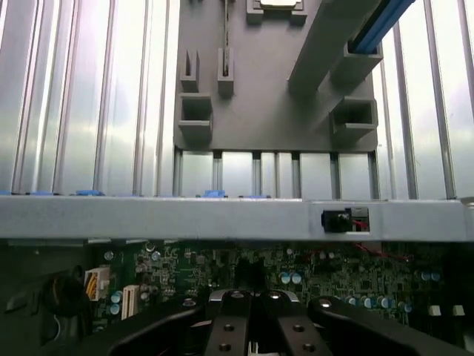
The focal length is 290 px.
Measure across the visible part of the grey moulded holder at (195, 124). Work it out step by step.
Real size ~ 3.1 cm
Opposite edges: (181, 119), (212, 119)
Size in the image = 212 - 181 = 31 px
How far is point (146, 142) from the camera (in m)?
0.301
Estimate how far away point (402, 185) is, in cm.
29.8
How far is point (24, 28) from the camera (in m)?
0.319
